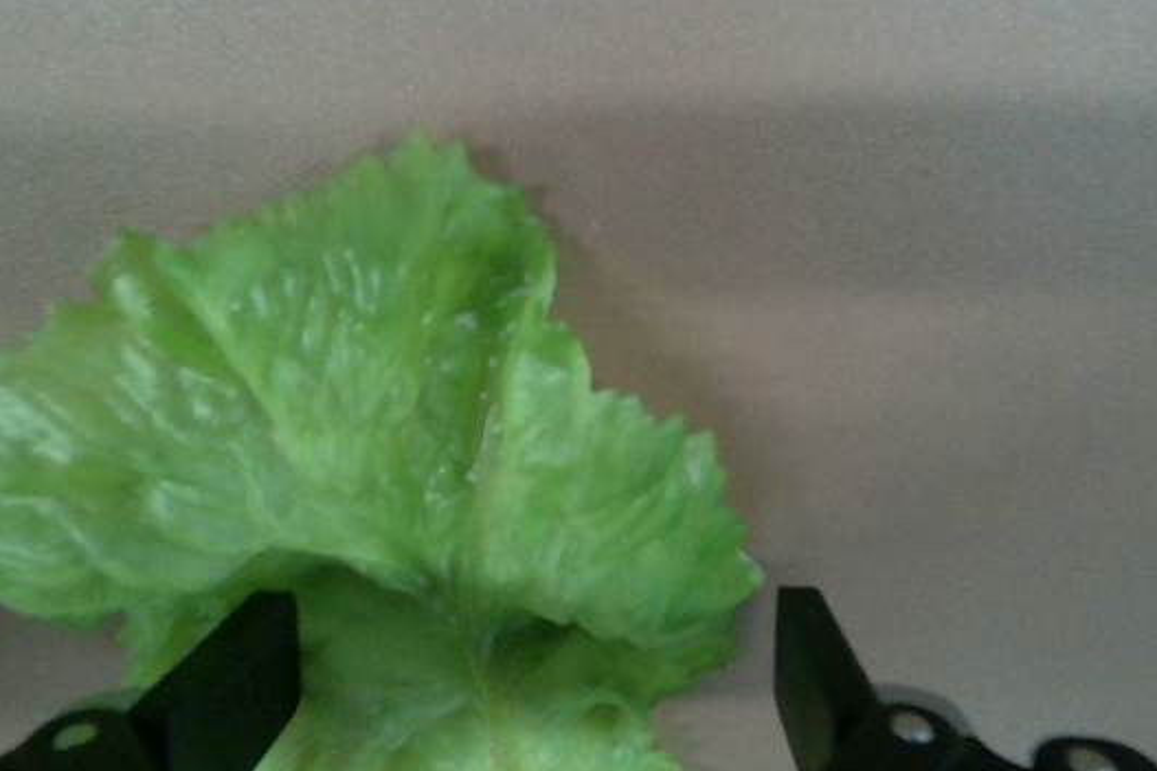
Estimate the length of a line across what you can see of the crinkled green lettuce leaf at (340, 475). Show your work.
Physical size ~ 12.3 cm
Edge pixels: (97, 270), (658, 744)
Apparent size = sqrt((658 - 97)**2 + (744 - 270)**2) = 734 px
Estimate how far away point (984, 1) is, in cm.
12.6
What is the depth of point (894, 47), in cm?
12.8
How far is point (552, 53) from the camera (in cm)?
12.7
